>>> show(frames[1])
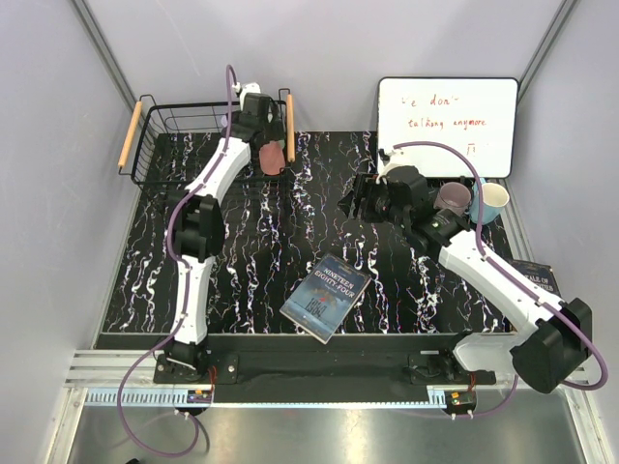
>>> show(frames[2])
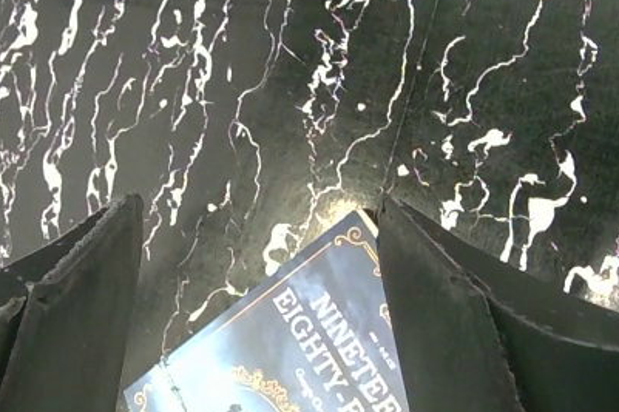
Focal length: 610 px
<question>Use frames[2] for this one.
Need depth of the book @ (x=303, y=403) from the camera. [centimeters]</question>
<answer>35 centimetres</answer>
